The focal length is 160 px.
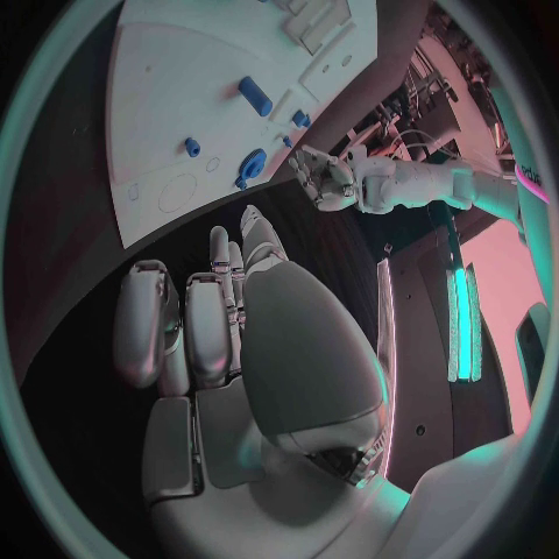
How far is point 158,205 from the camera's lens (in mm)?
169

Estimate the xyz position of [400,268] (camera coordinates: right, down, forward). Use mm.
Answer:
(2506, -170, 2557)

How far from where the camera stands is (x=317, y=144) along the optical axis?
465 mm

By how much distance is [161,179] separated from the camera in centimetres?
14.1

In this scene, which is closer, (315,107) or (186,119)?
(186,119)

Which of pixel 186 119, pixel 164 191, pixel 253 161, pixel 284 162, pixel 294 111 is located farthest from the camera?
pixel 284 162

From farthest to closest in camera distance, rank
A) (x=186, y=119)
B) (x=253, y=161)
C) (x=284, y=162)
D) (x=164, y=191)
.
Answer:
1. (x=284, y=162)
2. (x=253, y=161)
3. (x=164, y=191)
4. (x=186, y=119)

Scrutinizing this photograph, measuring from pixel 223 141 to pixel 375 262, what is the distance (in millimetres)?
3688

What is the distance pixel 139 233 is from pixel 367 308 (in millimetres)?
2215

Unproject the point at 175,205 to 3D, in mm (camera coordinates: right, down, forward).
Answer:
(-153, -90, 200)

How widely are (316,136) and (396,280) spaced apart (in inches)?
121.41

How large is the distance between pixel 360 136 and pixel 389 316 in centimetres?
220.1

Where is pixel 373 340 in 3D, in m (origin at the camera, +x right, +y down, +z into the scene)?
(1.308, 0.662, 1.791)

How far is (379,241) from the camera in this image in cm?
278.8

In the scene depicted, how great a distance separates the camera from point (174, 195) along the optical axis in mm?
181

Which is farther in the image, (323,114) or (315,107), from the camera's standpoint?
(323,114)

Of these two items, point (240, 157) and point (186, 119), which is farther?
point (240, 157)

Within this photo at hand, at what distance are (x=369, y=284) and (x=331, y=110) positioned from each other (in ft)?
7.722

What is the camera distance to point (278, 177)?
49.4 centimetres

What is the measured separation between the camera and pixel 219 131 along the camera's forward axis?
0.153 m

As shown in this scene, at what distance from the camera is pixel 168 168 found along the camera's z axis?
0.137 m

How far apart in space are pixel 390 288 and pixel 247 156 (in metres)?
3.205

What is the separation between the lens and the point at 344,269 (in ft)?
4.908
